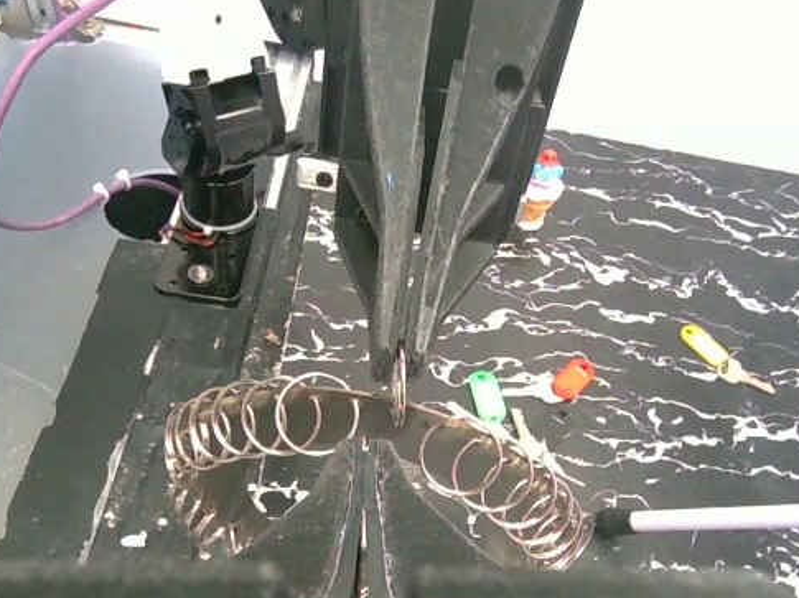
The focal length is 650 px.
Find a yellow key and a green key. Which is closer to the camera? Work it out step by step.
Yellow key: pixel (699, 341), depth ≈ 58.2 cm
Green key: pixel (491, 407), depth ≈ 50.1 cm
Comparison: 50.1 < 58.2
Closer to the camera: green key
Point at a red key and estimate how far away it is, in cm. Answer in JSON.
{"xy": [575, 378], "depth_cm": 53.3}
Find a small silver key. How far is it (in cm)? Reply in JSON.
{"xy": [728, 371], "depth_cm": 56.8}
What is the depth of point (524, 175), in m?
0.208
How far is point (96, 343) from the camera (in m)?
0.486
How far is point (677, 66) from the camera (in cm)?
73.9
